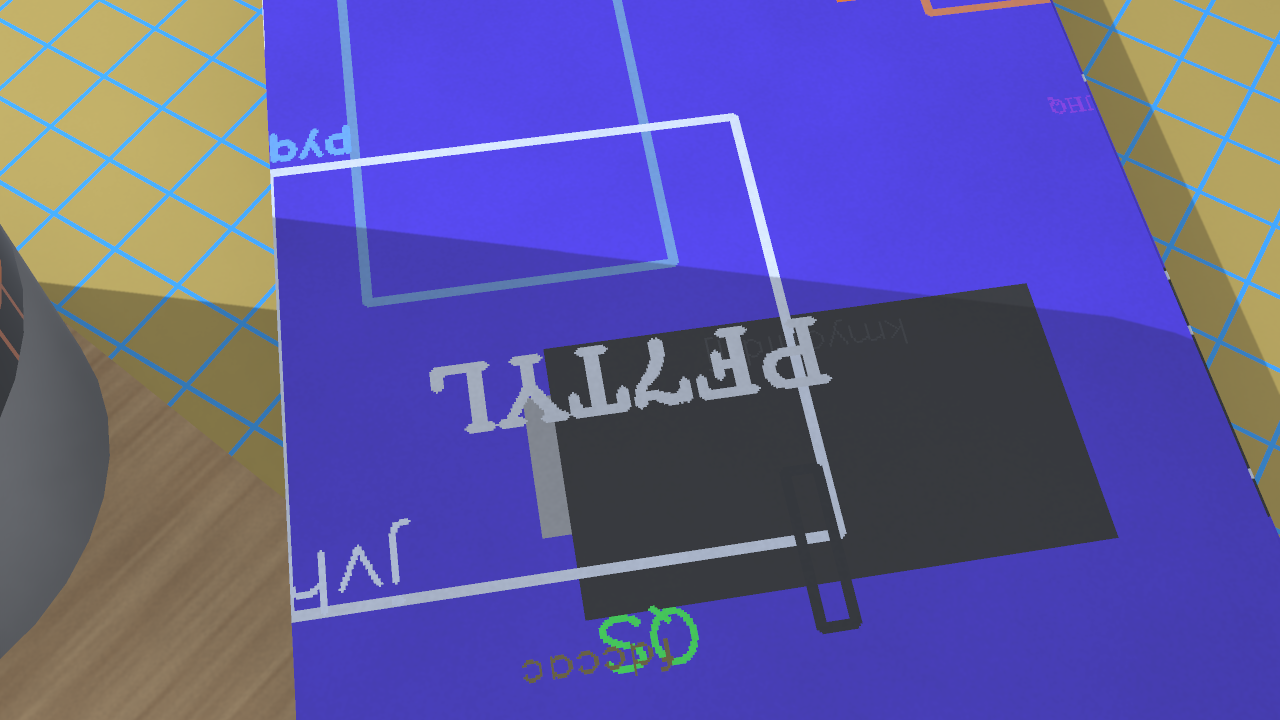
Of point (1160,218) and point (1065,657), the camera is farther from point (1160,218).
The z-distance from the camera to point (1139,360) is 215 millimeters.
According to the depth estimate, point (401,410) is 208 millimeters from the camera.
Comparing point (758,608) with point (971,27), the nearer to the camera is point (758,608).
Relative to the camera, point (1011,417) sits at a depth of 210 millimeters.
